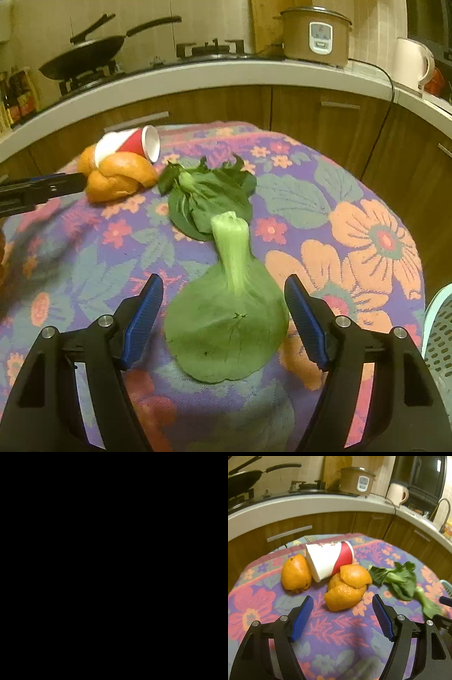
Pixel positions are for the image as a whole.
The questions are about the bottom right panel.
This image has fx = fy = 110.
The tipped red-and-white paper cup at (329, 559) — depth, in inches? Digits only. 6.4
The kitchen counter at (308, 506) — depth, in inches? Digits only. 9.5
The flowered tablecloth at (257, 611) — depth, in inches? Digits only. 4.6
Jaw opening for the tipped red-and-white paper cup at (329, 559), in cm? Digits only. 7.5
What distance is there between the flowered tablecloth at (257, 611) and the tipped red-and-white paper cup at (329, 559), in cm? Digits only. 14.9
